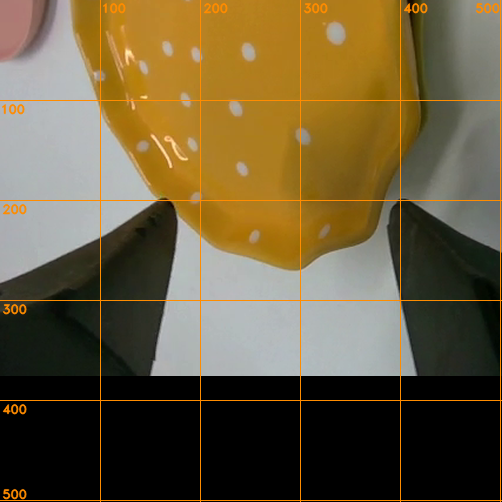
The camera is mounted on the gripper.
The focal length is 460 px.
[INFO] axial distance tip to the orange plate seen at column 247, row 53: 7.2 cm
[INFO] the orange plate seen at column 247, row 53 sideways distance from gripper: 1.4 cm left
